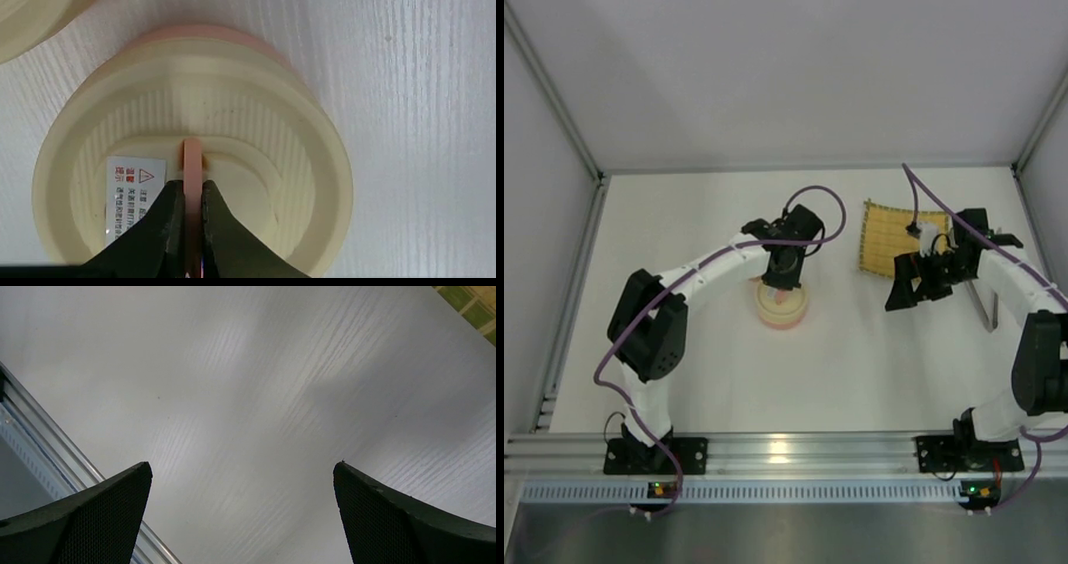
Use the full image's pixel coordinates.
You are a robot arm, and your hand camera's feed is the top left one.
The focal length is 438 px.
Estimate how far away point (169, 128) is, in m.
0.149
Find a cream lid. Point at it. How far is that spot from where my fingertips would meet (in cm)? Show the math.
Where the fingertips would meet: pixel (190, 191), depth ≈ 14.9 cm
Cream lid: pixel (272, 134), depth ≈ 14.8 cm
Ahead = object depth - fingertip depth = 14.8 - 14.9 = -0.1 cm
Right of the fingertips ≈ 2.8 cm
Down from the fingertips ≈ -1.9 cm
Straight-line distance = √(ahead² + right² + down²) = √((-0.1)² + 2.8² + (-1.9)²) = 3.4 cm
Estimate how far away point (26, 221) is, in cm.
25.0
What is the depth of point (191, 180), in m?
0.137
